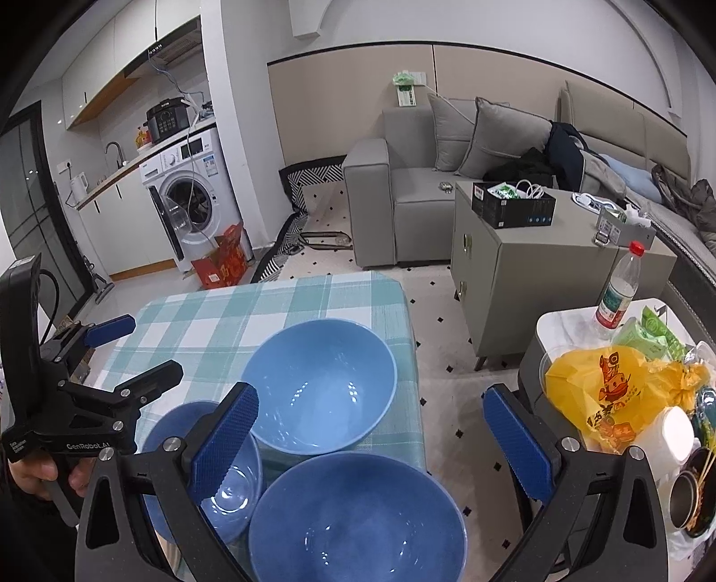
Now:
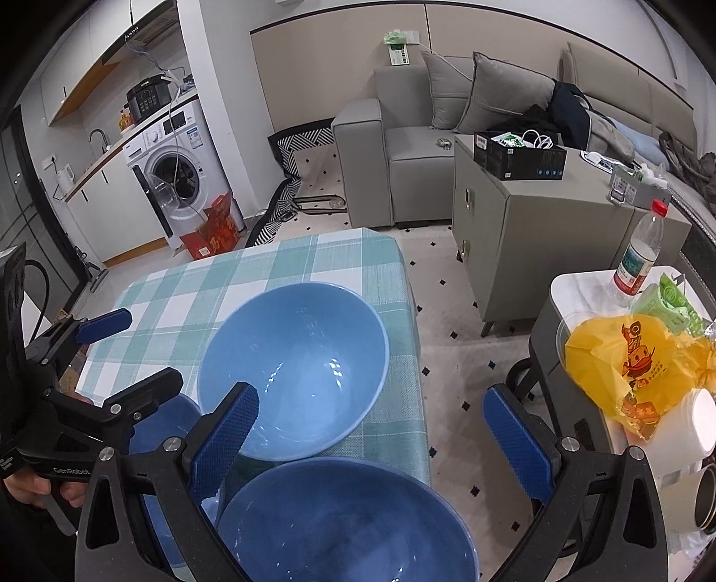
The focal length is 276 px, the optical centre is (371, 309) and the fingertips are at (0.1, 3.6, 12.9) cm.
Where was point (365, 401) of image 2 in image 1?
[376, 414]
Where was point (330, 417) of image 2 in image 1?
[344, 429]
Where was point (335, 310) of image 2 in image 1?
[353, 342]
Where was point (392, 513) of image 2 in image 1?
[397, 503]
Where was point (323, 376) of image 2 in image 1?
[340, 395]
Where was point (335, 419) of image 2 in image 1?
[349, 430]
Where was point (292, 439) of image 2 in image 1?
[312, 444]
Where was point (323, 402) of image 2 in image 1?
[338, 416]
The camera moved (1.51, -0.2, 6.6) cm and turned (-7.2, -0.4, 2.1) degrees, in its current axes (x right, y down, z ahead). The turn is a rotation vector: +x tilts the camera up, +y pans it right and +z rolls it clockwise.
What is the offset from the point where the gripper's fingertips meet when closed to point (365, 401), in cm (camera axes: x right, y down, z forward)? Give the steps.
Same point in image 1: (376, 414)
Lens distortion: too large to triangulate
Depth by eye ≈ 20.0 cm
Right of the camera ≈ -0.4 cm
Down from the camera ≈ 6.9 cm
Offset = (right, down, depth) − fingertips = (-0.4, 6.9, 20.0) − (0.1, 3.6, 12.9) = (-0.5, 3.3, 7.1) cm
If I closed now, would that point be between the fingertips? no
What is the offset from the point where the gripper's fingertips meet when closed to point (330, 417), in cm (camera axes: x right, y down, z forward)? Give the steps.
Same point in image 1: (344, 429)
Lens distortion: too large to triangulate
Depth by eye ≈ 25.1 cm
Right of the camera ≈ -4.0 cm
Down from the camera ≈ 10.5 cm
Offset = (right, down, depth) − fingertips = (-4.0, 10.5, 25.1) − (0.1, 3.6, 12.9) = (-4.1, 6.9, 12.2) cm
If I closed now, would that point be between the fingertips? no
